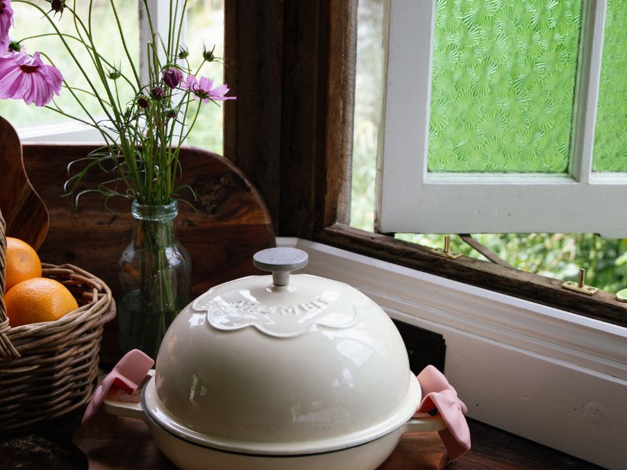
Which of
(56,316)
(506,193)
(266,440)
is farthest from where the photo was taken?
(506,193)

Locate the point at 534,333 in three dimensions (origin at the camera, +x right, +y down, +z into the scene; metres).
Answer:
(0.28, 0.12, 1.10)

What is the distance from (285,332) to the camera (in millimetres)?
856

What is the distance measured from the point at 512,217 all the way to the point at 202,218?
44 cm

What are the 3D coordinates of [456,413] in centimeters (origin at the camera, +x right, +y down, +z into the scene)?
(16, 19, 94)

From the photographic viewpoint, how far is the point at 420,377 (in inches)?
40.1

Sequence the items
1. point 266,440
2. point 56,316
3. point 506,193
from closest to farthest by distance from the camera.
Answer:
point 266,440, point 56,316, point 506,193

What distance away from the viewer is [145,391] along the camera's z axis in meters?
0.94

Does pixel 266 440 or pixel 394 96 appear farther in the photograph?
pixel 394 96

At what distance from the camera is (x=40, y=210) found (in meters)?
1.15

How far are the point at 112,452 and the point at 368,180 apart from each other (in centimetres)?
210

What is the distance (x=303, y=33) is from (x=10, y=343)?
614 mm

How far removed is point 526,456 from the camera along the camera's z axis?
108 centimetres

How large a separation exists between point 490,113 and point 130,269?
53cm

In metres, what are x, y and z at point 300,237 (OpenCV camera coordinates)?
(-0.02, 0.00, 1.35)

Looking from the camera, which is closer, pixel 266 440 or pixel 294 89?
pixel 266 440

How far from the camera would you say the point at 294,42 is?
1.26m

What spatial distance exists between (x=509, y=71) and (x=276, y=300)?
1.59ft

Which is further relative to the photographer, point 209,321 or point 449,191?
point 449,191

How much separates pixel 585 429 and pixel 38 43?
6.17 ft

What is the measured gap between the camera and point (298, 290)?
926 mm

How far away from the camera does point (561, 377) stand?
1.08 metres

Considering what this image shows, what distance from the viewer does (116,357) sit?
1249 millimetres
